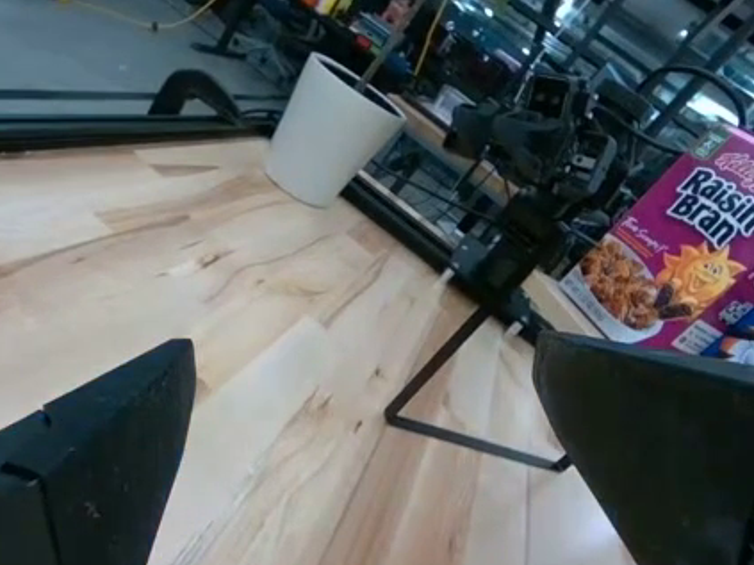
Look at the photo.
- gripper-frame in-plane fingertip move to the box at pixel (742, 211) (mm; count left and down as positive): (-216, 21)
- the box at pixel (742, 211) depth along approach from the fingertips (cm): 19
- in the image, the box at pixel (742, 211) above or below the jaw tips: above
